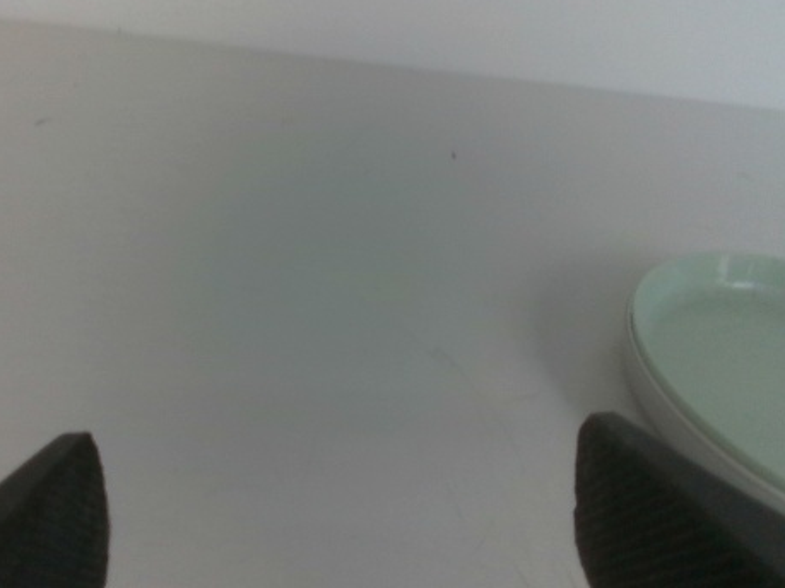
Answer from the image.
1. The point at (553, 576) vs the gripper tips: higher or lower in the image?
lower
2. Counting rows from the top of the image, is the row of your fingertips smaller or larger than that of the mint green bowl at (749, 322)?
larger
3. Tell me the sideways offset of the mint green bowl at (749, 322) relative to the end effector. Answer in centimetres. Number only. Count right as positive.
+22.3
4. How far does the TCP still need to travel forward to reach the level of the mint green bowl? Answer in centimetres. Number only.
27.2
